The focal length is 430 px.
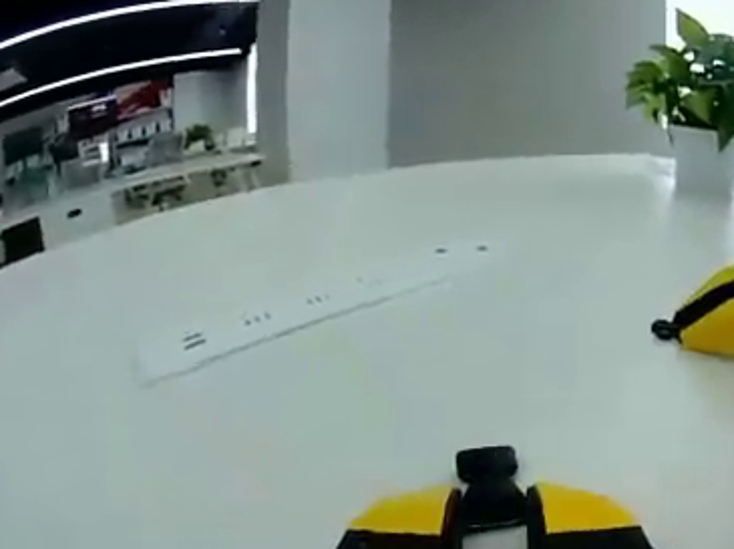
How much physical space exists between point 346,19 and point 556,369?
8.600ft

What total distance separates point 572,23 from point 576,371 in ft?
8.899

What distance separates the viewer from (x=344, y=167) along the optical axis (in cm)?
252.9

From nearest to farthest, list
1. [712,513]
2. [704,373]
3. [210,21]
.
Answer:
[712,513], [704,373], [210,21]

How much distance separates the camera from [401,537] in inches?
3.01

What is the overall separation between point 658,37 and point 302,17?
198.8 cm

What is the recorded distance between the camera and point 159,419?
0.552ft

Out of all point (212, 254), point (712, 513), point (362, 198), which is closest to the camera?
point (712, 513)

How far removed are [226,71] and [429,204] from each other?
4.917 meters

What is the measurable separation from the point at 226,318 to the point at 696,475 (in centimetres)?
25.2

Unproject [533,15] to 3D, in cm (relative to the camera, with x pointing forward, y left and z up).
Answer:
(228.4, -98.1, 174.2)

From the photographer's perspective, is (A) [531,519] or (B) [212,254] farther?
(B) [212,254]

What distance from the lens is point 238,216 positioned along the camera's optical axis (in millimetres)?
534

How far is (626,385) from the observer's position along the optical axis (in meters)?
0.151

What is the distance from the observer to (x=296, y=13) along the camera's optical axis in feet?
6.907

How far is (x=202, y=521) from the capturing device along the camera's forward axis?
0.116 m

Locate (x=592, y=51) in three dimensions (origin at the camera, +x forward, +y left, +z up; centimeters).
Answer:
(201.1, -123.7, 135.7)

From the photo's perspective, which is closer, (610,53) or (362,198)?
(362,198)

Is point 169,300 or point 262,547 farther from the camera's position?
point 169,300

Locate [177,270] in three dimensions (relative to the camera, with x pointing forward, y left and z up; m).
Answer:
(0.357, 0.172, 0.005)

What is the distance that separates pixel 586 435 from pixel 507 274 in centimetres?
15.6

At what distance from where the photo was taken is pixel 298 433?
6.09 inches

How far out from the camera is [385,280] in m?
0.284
